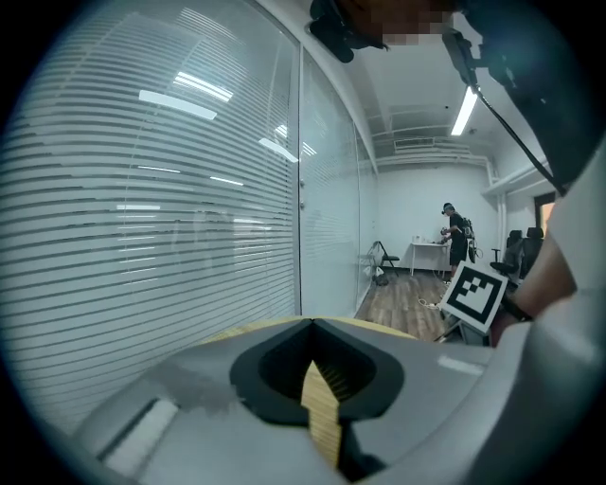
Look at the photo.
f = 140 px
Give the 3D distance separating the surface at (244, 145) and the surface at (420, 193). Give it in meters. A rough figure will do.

4.03 meters

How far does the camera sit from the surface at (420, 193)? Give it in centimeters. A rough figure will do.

285 centimeters

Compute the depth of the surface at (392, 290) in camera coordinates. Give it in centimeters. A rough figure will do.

226 centimeters

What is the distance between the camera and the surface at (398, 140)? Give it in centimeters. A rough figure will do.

269 centimeters

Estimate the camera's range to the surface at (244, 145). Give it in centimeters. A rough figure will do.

38 centimeters

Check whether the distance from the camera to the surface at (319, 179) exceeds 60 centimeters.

yes

